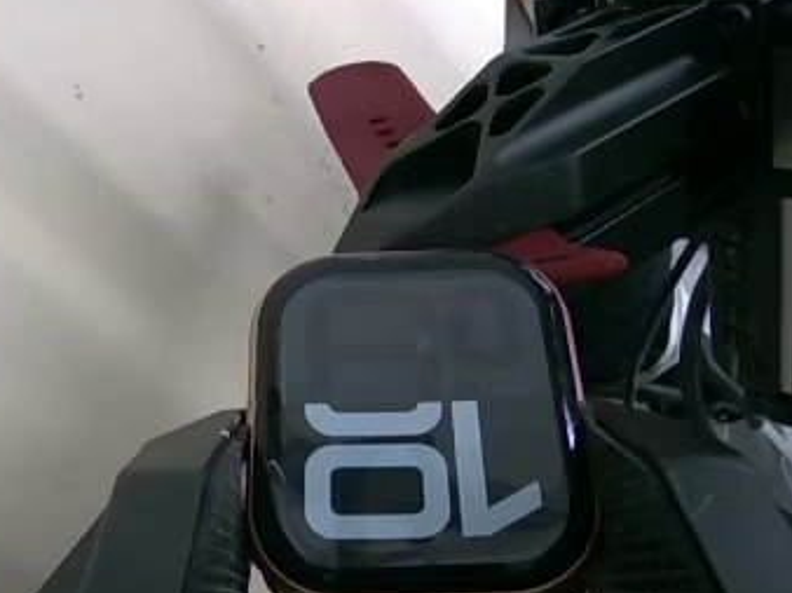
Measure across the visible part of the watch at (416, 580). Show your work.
True size ~ 2.9 cm
Endpoints: (268, 580), (584, 580)
Size in the image = 584 - 268 = 316 px
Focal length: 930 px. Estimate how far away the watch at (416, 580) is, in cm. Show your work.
Distance from the camera = focal length * true size / size in the image = 930 * 2.9 / 316 = 8.5 cm
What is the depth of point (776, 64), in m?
0.125
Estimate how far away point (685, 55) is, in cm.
12.0
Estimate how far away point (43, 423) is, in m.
0.145
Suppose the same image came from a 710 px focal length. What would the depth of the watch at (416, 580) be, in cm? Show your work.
Distance from the camera = focal length * true size / size in the image = 710 * 2.9 / 316 = 6.5 cm
